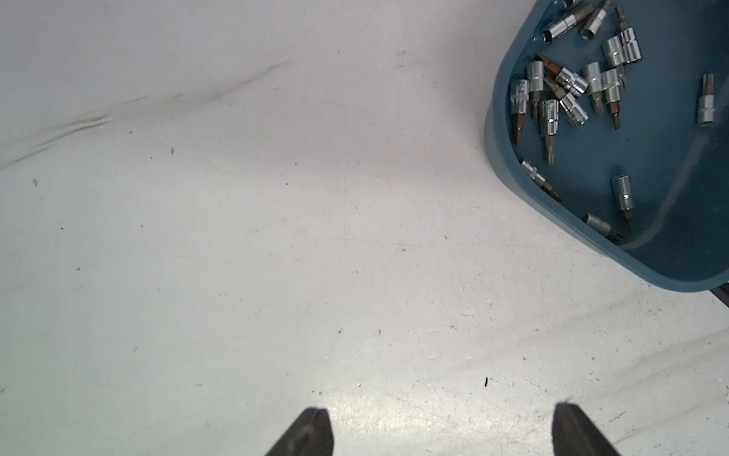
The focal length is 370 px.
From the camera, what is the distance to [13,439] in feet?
0.795

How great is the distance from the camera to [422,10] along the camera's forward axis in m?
0.224

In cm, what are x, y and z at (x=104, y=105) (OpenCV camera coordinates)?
(-14.3, -6.5, 23.2)

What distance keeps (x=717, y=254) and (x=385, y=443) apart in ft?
0.724

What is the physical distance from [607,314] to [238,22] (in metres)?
0.293

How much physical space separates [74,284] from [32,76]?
109 millimetres

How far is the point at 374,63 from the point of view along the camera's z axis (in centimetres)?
22.7

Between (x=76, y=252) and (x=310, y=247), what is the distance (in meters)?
0.127

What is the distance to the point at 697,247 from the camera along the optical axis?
190mm

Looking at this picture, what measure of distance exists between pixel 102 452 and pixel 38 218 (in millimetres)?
128

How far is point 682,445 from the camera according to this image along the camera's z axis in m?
0.235

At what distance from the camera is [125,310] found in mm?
238

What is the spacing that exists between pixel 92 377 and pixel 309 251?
135mm

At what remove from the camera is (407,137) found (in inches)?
9.00

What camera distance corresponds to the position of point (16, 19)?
0.231 meters

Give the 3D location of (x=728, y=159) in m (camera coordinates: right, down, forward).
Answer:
(0.234, -0.041, 0.200)

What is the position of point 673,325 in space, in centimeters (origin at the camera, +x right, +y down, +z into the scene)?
(21.8, 6.5, 23.2)

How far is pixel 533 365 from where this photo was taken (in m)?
0.234
